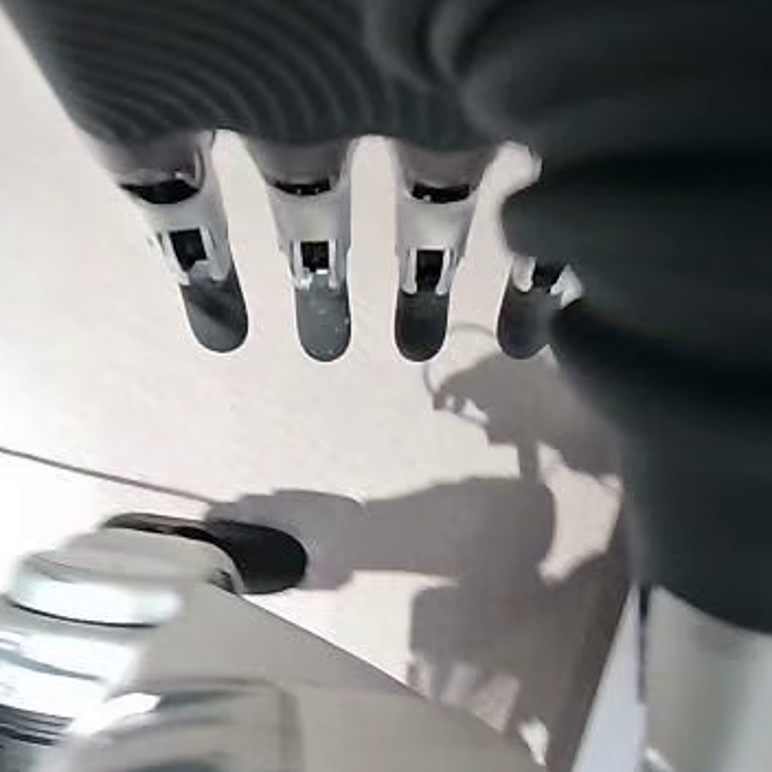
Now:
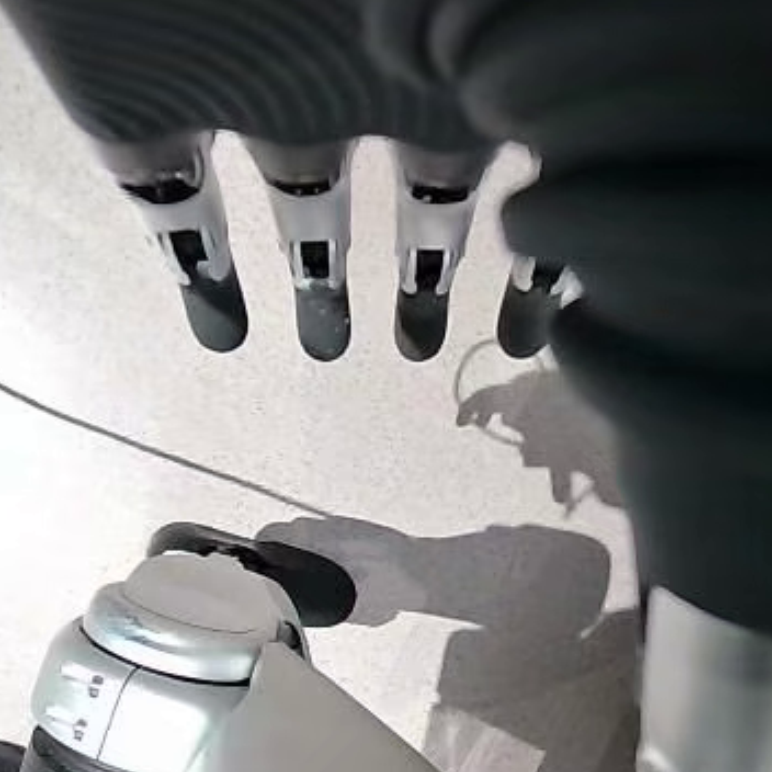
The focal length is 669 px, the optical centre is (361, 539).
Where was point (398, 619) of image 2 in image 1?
[353, 579]
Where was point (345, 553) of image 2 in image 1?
[293, 522]
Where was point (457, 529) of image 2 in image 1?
[399, 481]
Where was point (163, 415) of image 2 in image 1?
[85, 409]
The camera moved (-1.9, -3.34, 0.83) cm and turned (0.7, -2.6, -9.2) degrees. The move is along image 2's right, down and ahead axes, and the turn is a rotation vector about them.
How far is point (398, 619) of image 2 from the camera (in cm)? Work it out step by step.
In image 1: (353, 579)
Lens distortion: small
With the camera's turn undone = (353, 579) rotated by (-0.7, 2.6, 9.2) degrees = (376, 588)
Disparity in y = 588 - 619 = -31 px
Pixels from centre = 588 - 539 = 49 px
Depth = (focal length * move down - pixels from centre * move ahead) / disparity = (669 * (-3.34) - 49 * 0.83) / (-31) = (-2234.46 - 40.67) / (-31) = -2275.13 / (-31) = 73.4 cm
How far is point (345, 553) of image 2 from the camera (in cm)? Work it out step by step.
In image 1: (293, 522)
Lens distortion: small
With the camera's turn undone = (293, 522) rotated by (-0.7, 2.6, 9.2) degrees = (326, 522)
Disparity in y = 522 - 553 = -31 px
Pixels from centre = 522 - 539 = -17 px
Depth = (focal length * move down - pixels from centre * move ahead) / disparity = (669 * (-3.34) - (-17) * 0.83) / (-31) = (-2234.46 - (-14.11)) / (-31) = -2220.35 / (-31) = 71.6 cm
